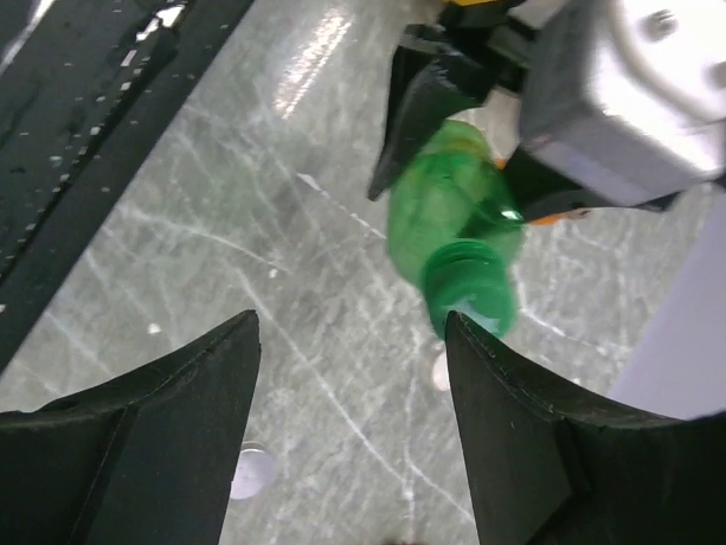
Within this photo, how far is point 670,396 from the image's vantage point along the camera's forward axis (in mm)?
664

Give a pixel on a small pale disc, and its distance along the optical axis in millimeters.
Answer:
(254, 469), 445 millimeters

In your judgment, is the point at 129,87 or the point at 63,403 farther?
the point at 129,87

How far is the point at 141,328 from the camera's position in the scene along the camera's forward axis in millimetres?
374

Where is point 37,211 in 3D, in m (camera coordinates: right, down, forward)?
(-0.228, -0.043, 0.324)

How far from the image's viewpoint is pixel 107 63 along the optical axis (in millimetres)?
321

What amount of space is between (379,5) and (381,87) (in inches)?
2.68

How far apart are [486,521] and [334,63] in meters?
0.38

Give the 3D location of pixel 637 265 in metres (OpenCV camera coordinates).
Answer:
(0.401, -0.010, 0.670)

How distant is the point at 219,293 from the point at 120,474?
339 millimetres

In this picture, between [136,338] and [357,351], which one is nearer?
[136,338]

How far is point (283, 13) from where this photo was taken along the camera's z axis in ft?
1.21

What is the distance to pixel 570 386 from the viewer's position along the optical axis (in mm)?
87

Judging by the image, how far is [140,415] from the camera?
7.5 centimetres

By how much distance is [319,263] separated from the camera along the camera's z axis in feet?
1.42

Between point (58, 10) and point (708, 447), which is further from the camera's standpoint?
point (58, 10)

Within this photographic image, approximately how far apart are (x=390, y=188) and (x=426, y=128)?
0.05 meters

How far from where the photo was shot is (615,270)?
649 millimetres

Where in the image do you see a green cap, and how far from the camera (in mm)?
(468, 277), 149 mm
